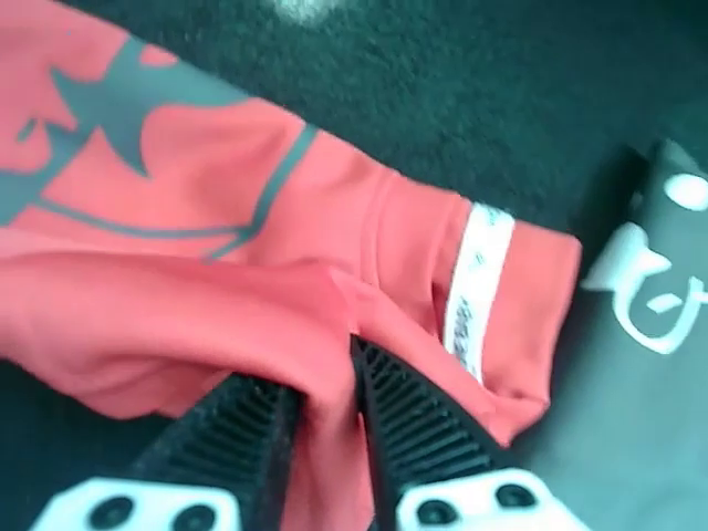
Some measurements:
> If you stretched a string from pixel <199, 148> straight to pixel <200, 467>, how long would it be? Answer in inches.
approximately 3.3 inches
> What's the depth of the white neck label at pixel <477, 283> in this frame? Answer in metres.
approximately 0.141 metres
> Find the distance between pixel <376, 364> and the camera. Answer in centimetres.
approximately 11.5 centimetres
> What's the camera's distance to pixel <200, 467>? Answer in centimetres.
approximately 8.2 centimetres
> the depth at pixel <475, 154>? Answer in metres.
approximately 0.154 metres
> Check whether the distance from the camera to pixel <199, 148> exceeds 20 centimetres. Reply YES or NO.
NO
